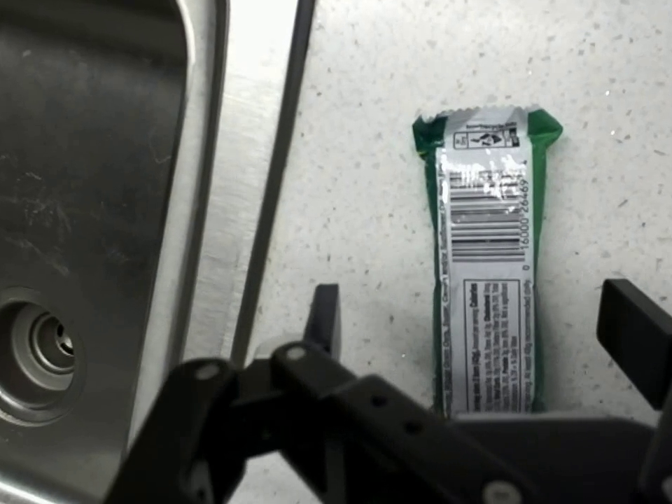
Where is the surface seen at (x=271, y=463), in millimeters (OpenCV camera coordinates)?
(-29, 97, 238)

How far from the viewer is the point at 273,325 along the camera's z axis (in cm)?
22.6

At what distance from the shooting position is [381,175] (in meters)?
0.20

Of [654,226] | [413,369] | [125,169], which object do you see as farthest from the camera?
[125,169]

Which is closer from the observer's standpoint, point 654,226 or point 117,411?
point 654,226

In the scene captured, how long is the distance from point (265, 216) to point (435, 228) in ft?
0.25

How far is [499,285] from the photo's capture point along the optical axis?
17.4 centimetres

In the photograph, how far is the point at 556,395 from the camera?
7.88 inches

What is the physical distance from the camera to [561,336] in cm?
19.6

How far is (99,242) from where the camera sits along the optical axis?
394 mm

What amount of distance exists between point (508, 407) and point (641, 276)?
7.1cm

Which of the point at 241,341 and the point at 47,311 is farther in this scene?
the point at 47,311

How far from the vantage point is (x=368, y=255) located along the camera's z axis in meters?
0.21

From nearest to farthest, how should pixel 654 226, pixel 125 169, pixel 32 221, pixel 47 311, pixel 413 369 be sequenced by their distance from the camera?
pixel 654 226 → pixel 413 369 → pixel 125 169 → pixel 32 221 → pixel 47 311

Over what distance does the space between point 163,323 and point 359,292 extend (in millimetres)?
94

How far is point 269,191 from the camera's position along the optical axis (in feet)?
0.71

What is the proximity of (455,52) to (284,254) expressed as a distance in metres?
0.11

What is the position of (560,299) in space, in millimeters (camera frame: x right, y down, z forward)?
(88, 19, 194)

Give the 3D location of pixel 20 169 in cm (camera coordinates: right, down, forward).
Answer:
(-23.5, -6.2, 40.1)

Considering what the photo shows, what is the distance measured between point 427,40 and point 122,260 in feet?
0.95

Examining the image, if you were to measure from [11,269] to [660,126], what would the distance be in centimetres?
44.9

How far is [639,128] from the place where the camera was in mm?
178

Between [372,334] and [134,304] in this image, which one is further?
[134,304]
